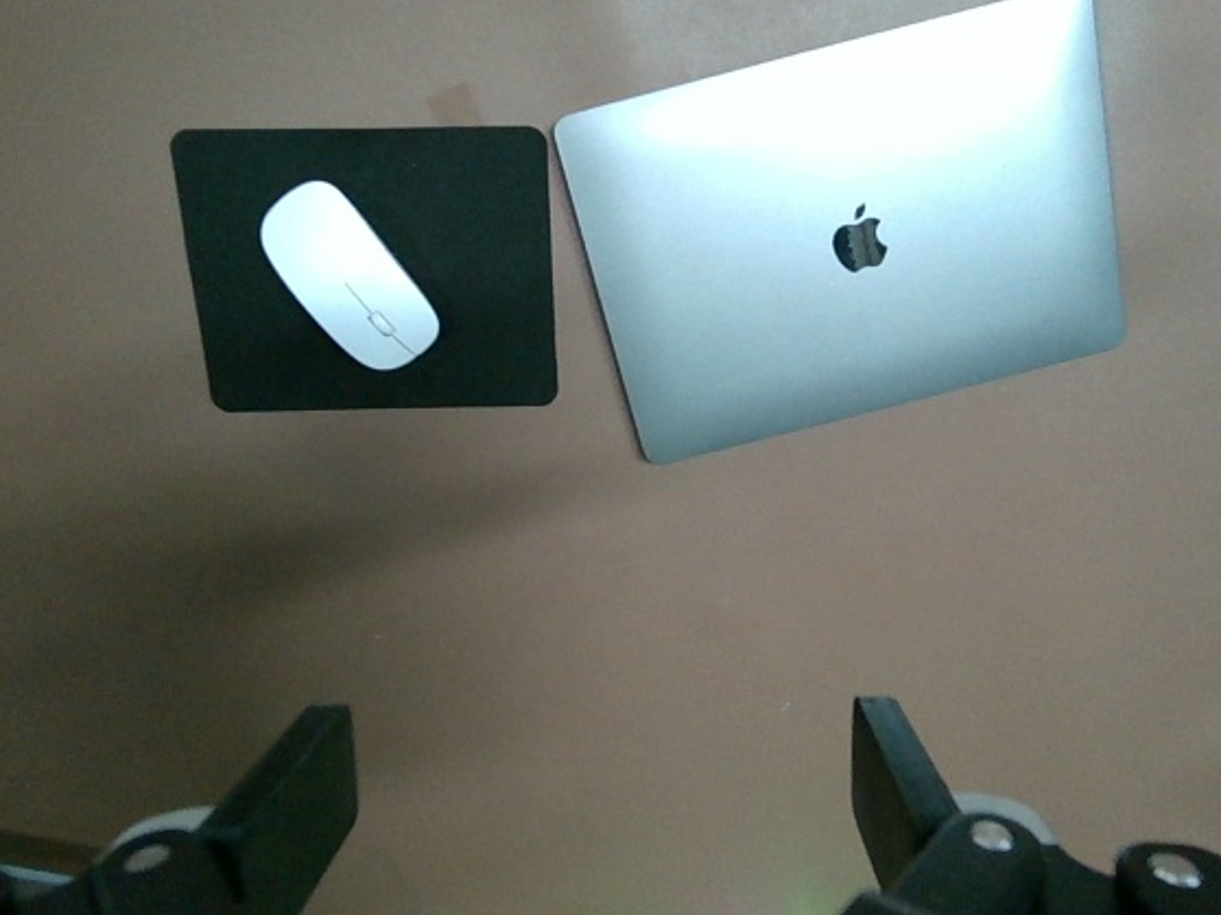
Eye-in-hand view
Tip to tip, the white mouse measures about 0.11 m.
Side to side, the width of the white mouse is about 0.06 m.
